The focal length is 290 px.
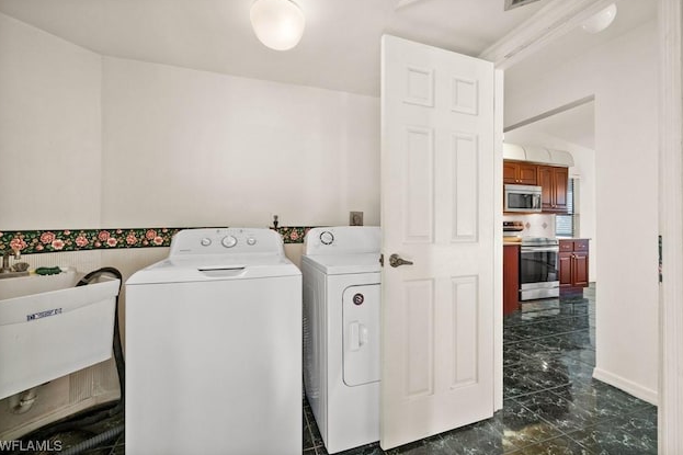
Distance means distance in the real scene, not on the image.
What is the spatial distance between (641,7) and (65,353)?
3.52m

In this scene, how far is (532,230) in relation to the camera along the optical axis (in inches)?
200

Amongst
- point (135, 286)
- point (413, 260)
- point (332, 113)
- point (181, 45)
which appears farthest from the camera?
point (332, 113)

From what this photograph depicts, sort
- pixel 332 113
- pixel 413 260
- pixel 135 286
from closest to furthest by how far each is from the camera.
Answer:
pixel 135 286, pixel 413 260, pixel 332 113

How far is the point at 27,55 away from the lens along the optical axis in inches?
63.7

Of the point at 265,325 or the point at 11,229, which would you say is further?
the point at 11,229

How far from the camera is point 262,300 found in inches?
51.1

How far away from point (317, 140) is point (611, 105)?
2.10m

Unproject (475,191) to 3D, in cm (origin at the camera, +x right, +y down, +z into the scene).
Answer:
(75, -21, 166)

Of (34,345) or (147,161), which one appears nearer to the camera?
(34,345)

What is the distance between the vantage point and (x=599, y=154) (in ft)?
7.08

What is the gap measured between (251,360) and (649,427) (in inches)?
84.7

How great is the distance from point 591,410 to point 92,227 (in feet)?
10.8

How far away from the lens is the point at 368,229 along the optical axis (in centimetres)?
207

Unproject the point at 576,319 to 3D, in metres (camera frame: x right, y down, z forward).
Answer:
(2.73, 1.07, 3.46)

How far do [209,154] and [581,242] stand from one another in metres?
5.60

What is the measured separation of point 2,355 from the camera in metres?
1.13

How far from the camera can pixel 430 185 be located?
5.10 ft

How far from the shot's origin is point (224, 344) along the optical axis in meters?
1.25

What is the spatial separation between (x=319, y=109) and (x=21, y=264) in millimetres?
2100

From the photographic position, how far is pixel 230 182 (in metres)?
2.18

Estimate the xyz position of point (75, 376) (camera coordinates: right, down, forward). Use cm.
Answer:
(-163, 91, 177)

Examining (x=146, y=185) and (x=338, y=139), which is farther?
(x=338, y=139)
